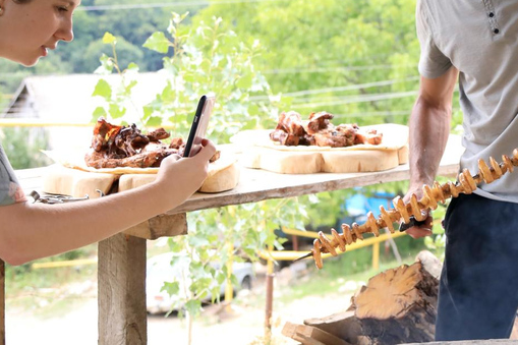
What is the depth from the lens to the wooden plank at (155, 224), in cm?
267.4
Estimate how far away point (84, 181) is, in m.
2.838
